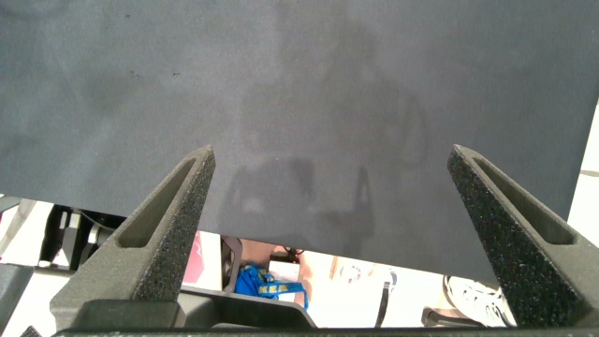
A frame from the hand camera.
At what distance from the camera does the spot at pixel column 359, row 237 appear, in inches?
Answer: 10.6 in
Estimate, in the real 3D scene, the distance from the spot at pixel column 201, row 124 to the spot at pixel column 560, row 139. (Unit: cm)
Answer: 32.6 cm
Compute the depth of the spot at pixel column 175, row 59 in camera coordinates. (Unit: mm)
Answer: 245 mm
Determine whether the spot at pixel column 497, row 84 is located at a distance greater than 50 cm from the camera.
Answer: no
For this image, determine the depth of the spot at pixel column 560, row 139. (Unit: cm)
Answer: 28.3 cm
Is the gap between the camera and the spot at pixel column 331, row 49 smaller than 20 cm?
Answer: no
